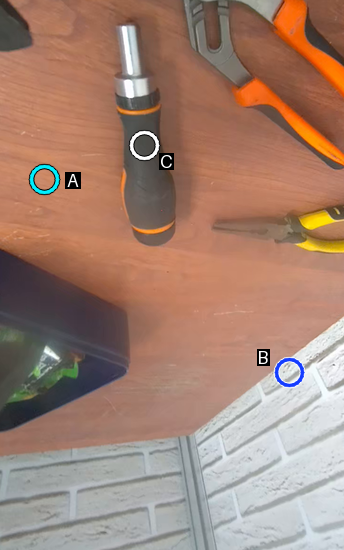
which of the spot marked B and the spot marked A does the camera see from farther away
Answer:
The spot marked B.
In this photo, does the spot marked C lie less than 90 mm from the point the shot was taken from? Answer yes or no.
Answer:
No.
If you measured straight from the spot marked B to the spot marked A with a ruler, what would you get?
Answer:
About 554 mm.
